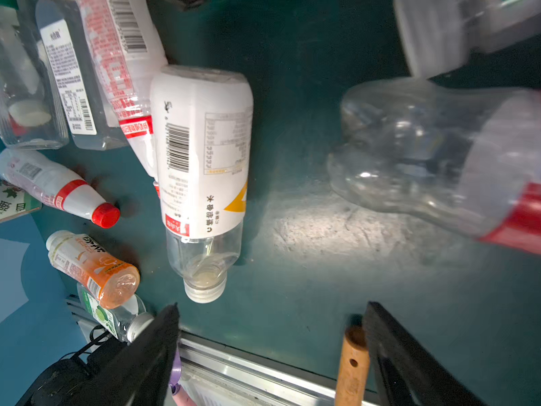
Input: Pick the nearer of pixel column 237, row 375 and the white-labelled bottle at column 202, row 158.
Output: The white-labelled bottle at column 202, row 158 is closest.
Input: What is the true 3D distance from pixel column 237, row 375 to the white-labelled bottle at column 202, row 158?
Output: Just about 303 millimetres.
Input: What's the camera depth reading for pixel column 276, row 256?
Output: Roughly 219 millimetres.
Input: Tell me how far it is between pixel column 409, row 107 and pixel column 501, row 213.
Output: ~49 millimetres
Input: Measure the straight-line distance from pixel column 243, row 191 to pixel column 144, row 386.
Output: They're about 116 millimetres apart.
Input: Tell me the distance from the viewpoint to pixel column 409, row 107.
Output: Looks like 95 millimetres.
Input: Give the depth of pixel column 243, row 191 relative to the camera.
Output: About 173 millimetres.
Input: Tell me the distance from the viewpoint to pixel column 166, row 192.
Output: Estimated at 156 millimetres.
